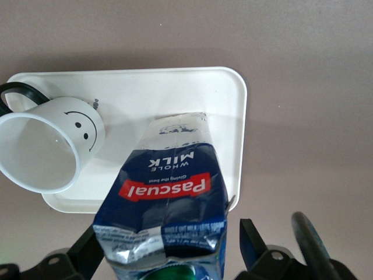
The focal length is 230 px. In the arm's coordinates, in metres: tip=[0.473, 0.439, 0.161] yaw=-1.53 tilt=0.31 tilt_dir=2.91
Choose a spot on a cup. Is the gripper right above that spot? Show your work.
Cup: at (49, 146)
Spot straight below the gripper: (188, 136)
Error right in the picture: about -0.177 m
Error up in the picture: about -0.001 m
Picture right, in the arm's axes = (cos(yaw), sin(yaw)) = (cos(-1.53), sin(-1.53)) = (0.041, -0.999)
Picture up, in the arm's axes = (-sin(yaw), cos(yaw)) = (0.999, 0.041)
Move = error right * picture right + error up * picture up = -0.177 * (0.041, -0.999) + (-0.001) * (0.999, 0.041) = (-0.008, 0.177) m
Goal = tip + move = (0.473, 0.439) + (-0.008, 0.177) = (0.465, 0.616) m
Length of the move = sqrt((-0.008)^2 + 0.177^2) = 0.177 m
Lined up (within 0.02 m)? 0.177 >= 0.02, so no
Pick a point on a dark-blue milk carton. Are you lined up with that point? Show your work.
Dark-blue milk carton: at (166, 186)
Spot straight below the gripper: (188, 136)
Error right in the picture: about -0.001 m
Error up in the picture: about 0.040 m, ignoring height (the point only appears below the landing spot because of the viewpoint)
Picture right, in the arm's axes = (cos(yaw), sin(yaw)) = (cos(-1.53), sin(-1.53)) = (0.041, -0.999)
Picture up, in the arm's axes = (-sin(yaw), cos(yaw)) = (0.999, 0.041)
Move = error right * picture right + error up * picture up = -0.001 * (0.041, -0.999) + 0.040 * (0.999, 0.041) = (0.040, 0.003) m
Goal = tip + move = (0.473, 0.439) + (0.040, 0.003) = (0.513, 0.442) m
Length of the move = sqrt(0.040^2 + 0.003^2) = 0.040 m
Lined up (within 0.02 m)? 0.040 >= 0.02, so no
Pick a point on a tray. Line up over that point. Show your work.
Tray: at (174, 93)
Spot straight below the gripper: (188, 136)
Error right in the picture: about -0.018 m
Error up in the picture: about 0.061 m
Picture right, in the arm's axes = (cos(yaw), sin(yaw)) = (cos(-1.53), sin(-1.53)) = (0.041, -0.999)
Picture up, in the arm's axes = (-sin(yaw), cos(yaw)) = (0.999, 0.041)
Move = error right * picture right + error up * picture up = -0.018 * (0.041, -0.999) + 0.061 * (0.999, 0.041) = (0.060, 0.020) m
Goal = tip + move = (0.473, 0.439) + (0.060, 0.020) = (0.533, 0.459) m
Length of the move = sqrt(0.060^2 + 0.020^2) = 0.063 m
Lined up to begin with (within 0.02 m)? 0.063 >= 0.02, so no
